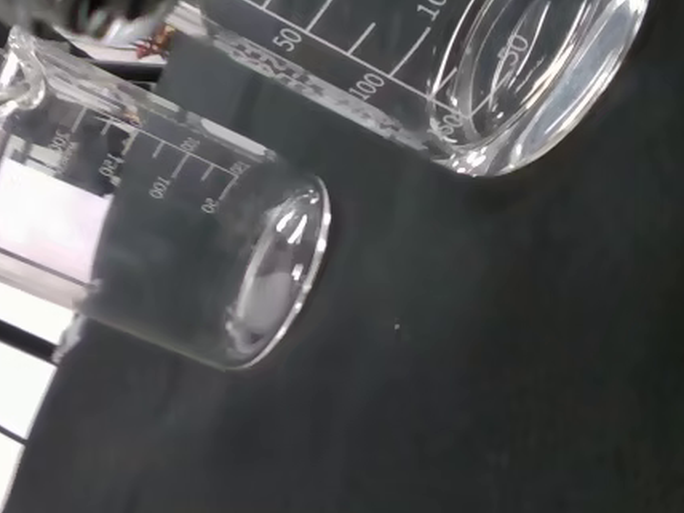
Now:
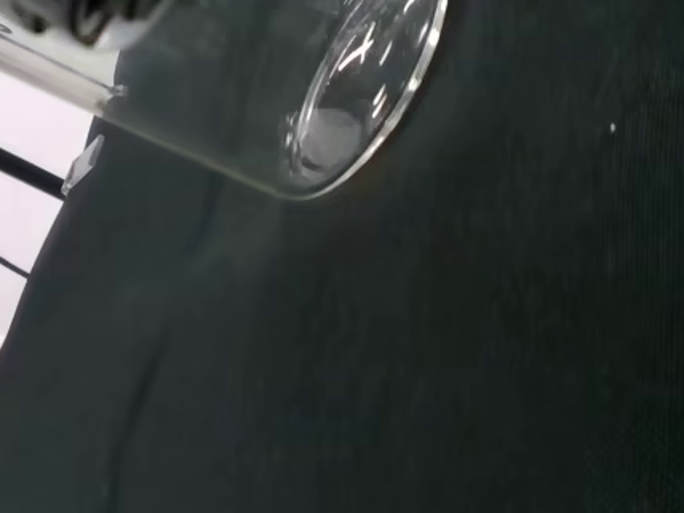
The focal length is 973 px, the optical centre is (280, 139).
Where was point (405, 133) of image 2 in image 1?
[303, 321]
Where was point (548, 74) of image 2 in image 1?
[376, 287]
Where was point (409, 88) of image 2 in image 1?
[304, 289]
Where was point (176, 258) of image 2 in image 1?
[150, 416]
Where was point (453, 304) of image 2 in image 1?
[321, 442]
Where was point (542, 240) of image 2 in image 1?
[366, 398]
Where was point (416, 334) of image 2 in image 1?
[301, 464]
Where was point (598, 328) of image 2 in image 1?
[387, 451]
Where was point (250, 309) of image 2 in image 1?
[202, 454]
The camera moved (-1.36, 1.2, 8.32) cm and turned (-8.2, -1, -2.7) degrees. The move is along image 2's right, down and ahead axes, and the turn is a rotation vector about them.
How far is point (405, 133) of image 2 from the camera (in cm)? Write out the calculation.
In image 1: (303, 321)
Lens distortion: small
With the camera's turn undone = (303, 321) rotated by (8.2, 1, 2.7) degrees = (314, 181)
Shift in x = 314 − 405 = -91 px
Pixels from centre = 314 − 280 = 34 px
Depth = (focal length × move right − pixels from centre × move ahead) ÷ shift = (973 × (-1.36) − 34 × 8.32) ÷ (-91) = (-1323.28 − 282.88) ÷ (-91) = -1606.16 ÷ (-91) = 17.7 cm
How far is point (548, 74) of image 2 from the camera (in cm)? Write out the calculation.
In image 1: (376, 287)
Lens distortion: small
With the camera's turn undone = (376, 287) rotated by (8.2, 1, 2.7) degrees = (388, 152)
Shift in x = 388 − 548 = -160 px
Pixels from centre = 388 − 280 = 108 px
Depth = (focal length × move right − pixels from centre × move ahead) ÷ shift = (973 × (-1.36) − 108 × 8.32) ÷ (-160) = (-1323.28 − 898.56) ÷ (-160) = -2221.84 ÷ (-160) = 13.9 cm
